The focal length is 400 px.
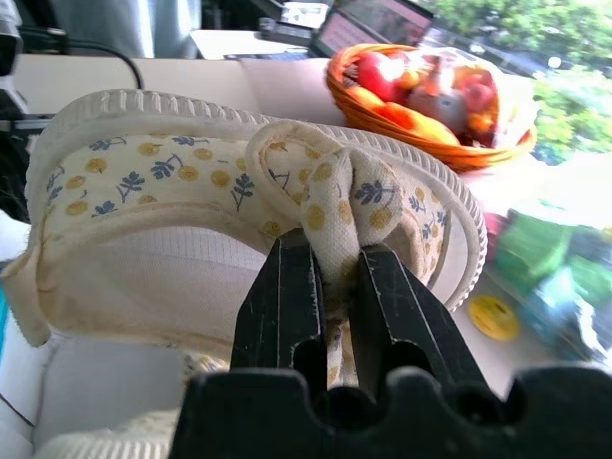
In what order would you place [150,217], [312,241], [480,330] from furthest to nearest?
1. [480,330]
2. [150,217]
3. [312,241]

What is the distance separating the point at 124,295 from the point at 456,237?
132 millimetres

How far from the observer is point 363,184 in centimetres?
9.0

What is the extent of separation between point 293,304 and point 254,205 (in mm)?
50

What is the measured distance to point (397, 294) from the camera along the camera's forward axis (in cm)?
7.2

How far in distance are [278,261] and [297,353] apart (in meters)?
0.02

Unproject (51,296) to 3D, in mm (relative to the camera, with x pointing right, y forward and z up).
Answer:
(-86, 131, -23)

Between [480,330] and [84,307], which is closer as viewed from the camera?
[84,307]

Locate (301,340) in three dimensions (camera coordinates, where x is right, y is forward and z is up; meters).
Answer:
(-0.001, 0.063, -0.018)

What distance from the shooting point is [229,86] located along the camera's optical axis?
574 millimetres

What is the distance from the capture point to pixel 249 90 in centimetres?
58.0

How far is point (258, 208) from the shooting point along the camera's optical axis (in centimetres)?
11.2

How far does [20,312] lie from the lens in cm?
12.2

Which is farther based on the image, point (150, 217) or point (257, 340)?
point (150, 217)

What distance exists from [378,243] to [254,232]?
0.132 ft

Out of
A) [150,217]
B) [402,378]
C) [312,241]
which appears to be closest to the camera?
[402,378]

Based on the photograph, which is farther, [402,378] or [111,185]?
[111,185]

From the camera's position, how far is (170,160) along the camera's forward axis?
0.408 feet

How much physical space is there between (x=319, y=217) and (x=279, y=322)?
26 mm

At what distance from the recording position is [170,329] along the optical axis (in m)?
0.16

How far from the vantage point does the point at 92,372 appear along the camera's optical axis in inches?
10.36

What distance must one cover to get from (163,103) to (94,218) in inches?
1.76

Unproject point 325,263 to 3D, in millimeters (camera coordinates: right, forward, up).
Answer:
(4, 83, -7)
